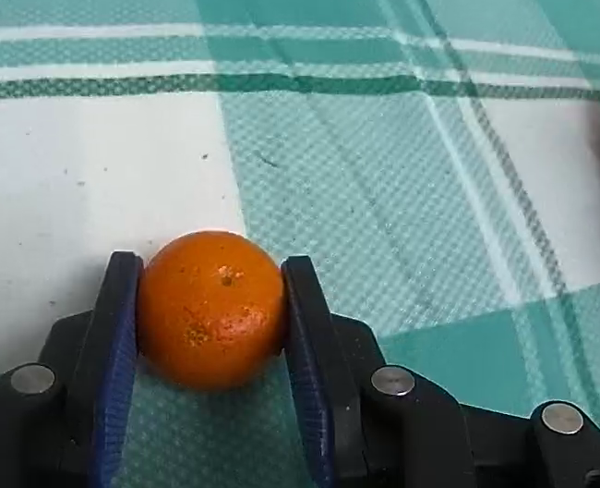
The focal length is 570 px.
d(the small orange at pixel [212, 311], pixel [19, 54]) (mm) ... 101
